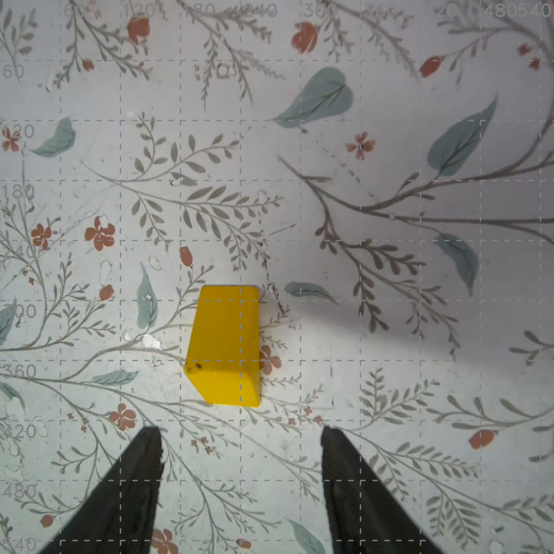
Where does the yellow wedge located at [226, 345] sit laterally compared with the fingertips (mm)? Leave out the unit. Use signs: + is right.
-5
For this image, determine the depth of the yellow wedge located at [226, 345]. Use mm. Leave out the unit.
134
